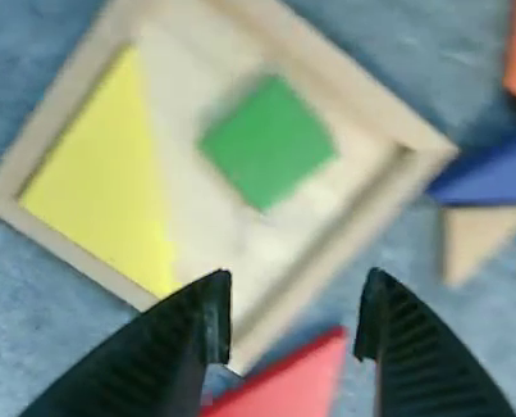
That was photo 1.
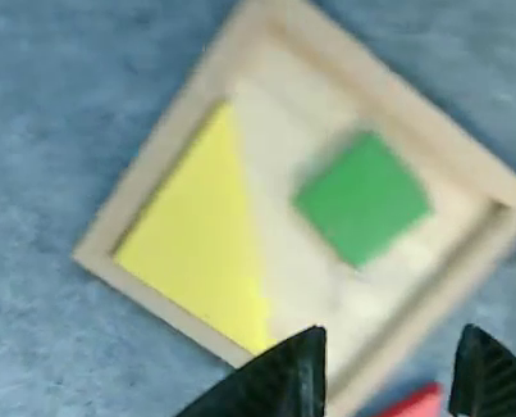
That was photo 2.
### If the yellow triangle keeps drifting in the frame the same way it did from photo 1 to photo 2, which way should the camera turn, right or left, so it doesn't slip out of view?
Right.

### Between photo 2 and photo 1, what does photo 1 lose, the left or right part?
Left.

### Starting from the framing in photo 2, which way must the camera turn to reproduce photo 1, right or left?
Right.

